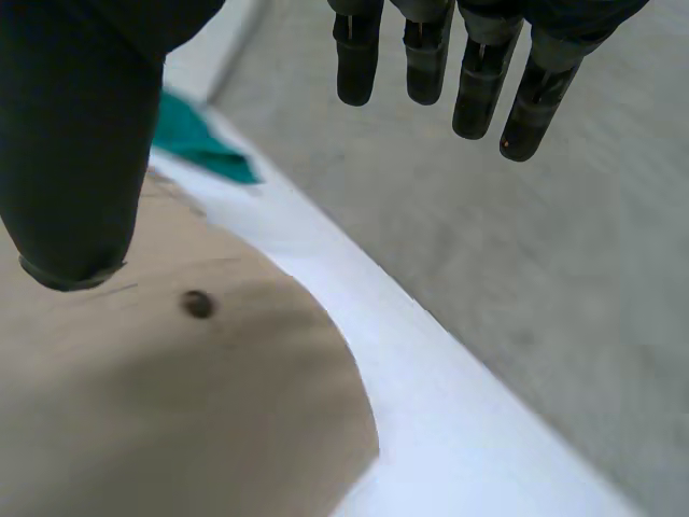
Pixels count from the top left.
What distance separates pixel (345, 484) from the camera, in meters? The camera is 0.275 metres from pixel (345, 484).
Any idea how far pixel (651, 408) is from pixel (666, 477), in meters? Somewhere around 0.080 metres.
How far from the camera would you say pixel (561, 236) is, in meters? Somewhere near 0.579 metres.
